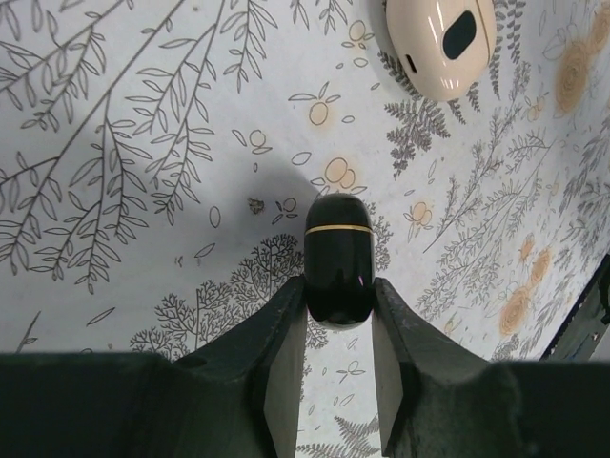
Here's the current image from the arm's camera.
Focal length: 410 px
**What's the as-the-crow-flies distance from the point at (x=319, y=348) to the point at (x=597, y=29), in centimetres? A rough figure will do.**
27 centimetres.

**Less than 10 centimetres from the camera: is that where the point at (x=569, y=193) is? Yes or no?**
No.

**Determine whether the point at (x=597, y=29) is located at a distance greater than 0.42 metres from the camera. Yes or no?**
No.

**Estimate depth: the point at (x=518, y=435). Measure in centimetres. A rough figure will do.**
3 centimetres.

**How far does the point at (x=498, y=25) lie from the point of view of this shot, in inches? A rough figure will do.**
8 inches.

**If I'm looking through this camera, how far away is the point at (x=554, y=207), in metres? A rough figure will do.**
0.29 metres.

